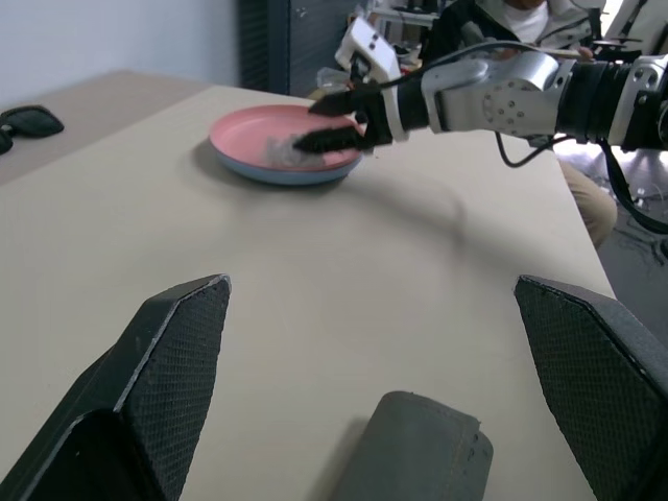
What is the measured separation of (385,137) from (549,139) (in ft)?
0.492

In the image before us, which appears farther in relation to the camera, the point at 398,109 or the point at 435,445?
the point at 398,109

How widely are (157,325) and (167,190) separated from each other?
1.289ft

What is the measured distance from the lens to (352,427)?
233 millimetres

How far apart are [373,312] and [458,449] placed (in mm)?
129

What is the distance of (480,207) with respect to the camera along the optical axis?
45.7cm

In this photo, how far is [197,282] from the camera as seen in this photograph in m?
0.092

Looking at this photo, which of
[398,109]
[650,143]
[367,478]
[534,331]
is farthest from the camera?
[398,109]

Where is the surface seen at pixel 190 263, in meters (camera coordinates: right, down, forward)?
(-0.117, 0.008, 0.337)

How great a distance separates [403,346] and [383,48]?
307 millimetres

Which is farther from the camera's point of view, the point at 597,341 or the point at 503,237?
the point at 503,237

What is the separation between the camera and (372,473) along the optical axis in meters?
0.191

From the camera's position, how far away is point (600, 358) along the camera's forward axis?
70 millimetres

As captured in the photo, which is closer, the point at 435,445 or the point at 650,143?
the point at 435,445

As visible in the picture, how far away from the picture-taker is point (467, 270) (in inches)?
14.26

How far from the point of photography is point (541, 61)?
0.339 metres

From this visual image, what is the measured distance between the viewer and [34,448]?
0.177 feet

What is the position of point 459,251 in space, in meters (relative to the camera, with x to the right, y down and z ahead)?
(0.116, -0.002, 0.385)

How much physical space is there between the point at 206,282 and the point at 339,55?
39.0 cm

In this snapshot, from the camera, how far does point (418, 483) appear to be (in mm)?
183

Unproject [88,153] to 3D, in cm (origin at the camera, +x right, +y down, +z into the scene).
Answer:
(-29.3, -11.8, 48.7)

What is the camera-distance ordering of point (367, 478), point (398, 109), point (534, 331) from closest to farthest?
point (534, 331) → point (367, 478) → point (398, 109)

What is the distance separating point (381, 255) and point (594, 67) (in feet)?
0.734
